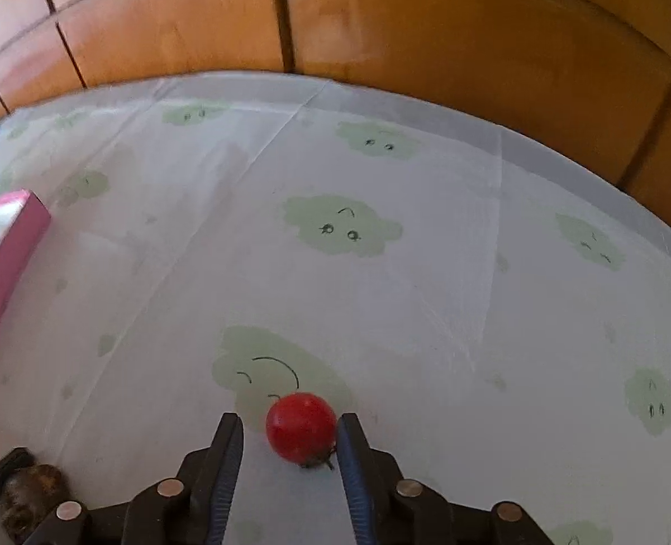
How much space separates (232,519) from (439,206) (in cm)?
20.5

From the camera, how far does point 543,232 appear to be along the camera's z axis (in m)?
0.20

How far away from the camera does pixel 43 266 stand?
0.18 meters

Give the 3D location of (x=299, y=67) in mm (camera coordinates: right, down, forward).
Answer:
(-31, -232, 334)

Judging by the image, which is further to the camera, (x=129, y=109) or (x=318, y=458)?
(x=129, y=109)

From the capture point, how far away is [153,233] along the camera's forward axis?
0.624 ft

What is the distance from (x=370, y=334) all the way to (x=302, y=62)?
316 mm

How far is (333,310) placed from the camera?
0.17m

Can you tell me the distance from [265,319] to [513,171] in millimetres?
220

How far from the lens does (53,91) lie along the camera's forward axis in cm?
41.5

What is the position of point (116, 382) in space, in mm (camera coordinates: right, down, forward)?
(-107, 51, 137)

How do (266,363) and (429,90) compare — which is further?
(429,90)

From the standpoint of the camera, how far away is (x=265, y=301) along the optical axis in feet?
0.55

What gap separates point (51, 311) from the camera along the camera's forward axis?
0.16 metres

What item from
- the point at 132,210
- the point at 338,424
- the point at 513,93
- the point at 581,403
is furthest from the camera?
the point at 513,93

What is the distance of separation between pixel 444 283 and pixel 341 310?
0.06 metres

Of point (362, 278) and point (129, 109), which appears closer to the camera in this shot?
point (362, 278)

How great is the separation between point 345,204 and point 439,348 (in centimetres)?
10.2

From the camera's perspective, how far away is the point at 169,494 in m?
0.06

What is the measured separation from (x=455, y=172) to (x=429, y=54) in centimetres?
14.6

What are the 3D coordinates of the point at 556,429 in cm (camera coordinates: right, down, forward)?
(11.4, 7.1, 13.3)

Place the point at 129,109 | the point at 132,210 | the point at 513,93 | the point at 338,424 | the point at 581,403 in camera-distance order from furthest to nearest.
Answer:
the point at 129,109
the point at 513,93
the point at 132,210
the point at 581,403
the point at 338,424

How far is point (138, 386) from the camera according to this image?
0.449 ft
